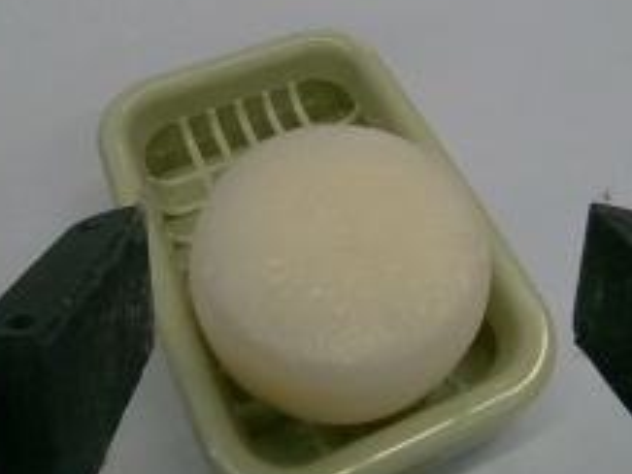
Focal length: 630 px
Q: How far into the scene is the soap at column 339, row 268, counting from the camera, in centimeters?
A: 13.0
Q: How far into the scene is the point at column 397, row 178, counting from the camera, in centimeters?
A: 14.2
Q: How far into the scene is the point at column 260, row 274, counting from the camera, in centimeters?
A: 13.1
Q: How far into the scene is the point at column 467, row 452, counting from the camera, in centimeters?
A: 16.3
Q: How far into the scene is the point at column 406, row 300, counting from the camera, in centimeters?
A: 12.9
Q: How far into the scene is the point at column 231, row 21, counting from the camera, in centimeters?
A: 23.3
